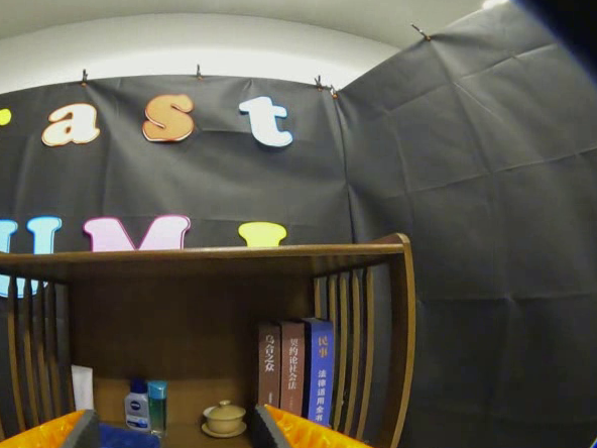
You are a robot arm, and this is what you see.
Question: Find which of the spot at x=302, y=413 and the spot at x=221, y=303 lies farther from the camera. Reply in plain English.
Answer: The spot at x=221, y=303 is the more distant one.

Question: Find out if the spot at x=10, y=178 is farther than 0.7 m from the camera
(yes/no)
Answer: Yes.

Question: Tell me which of the spot at x=112, y=94 and the spot at x=356, y=429 is more distant from the lens. Reply in plain English.
Answer: The spot at x=112, y=94.

